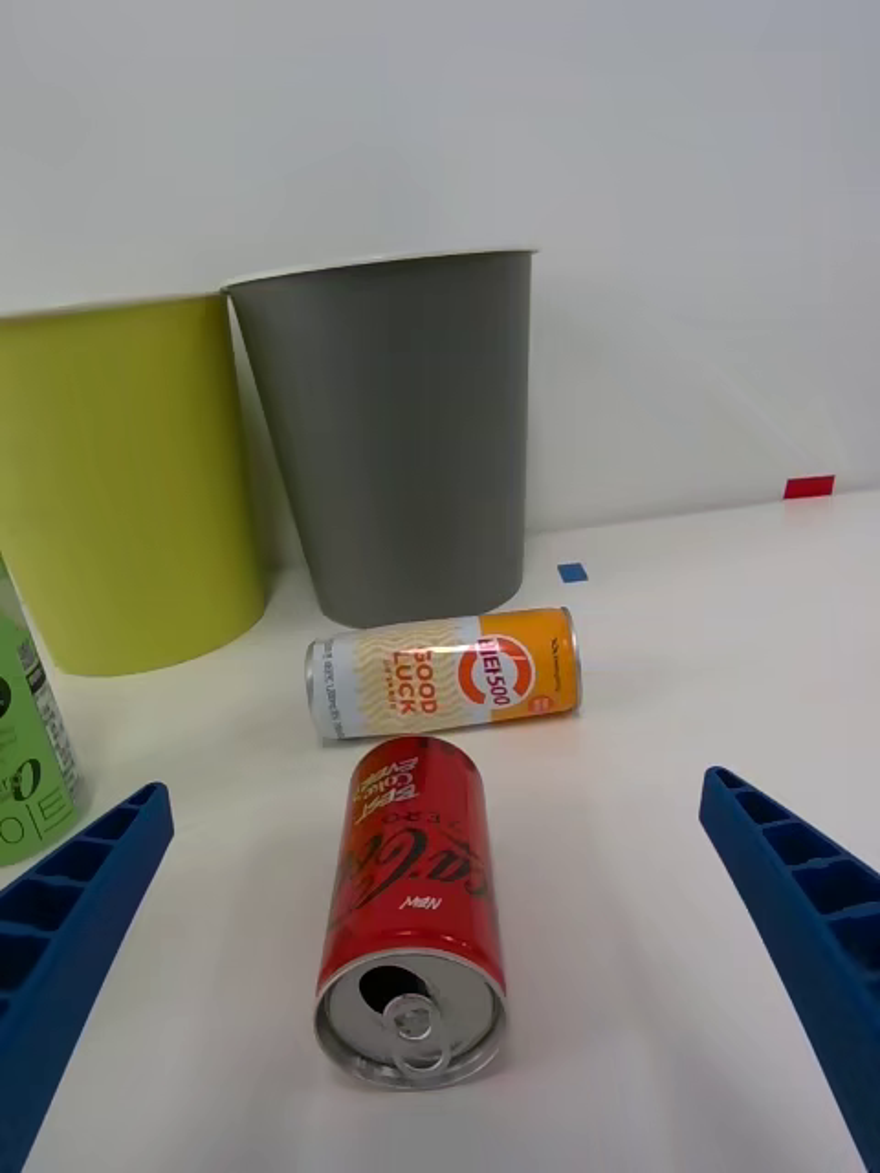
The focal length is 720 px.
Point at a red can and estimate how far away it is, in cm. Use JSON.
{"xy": [411, 904], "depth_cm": 19.5}
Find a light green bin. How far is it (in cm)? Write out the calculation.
Pixel: (118, 481)
Opposite edges: (110, 308), (150, 669)
Apparent span = sqrt((150 - 110)^2 + (669 - 308)^2) = 363 px
Physical span: about 22.6 cm
Depth = focal length * physical span / apparent span = 720 * 22.6 / 363 = 44.8 cm
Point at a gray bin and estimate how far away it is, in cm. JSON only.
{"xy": [396, 427], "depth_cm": 42.9}
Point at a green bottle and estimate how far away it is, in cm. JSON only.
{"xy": [28, 732], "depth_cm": 30.6}
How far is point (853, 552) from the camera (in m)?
0.517
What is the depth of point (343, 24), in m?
0.481
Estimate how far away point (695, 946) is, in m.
0.232
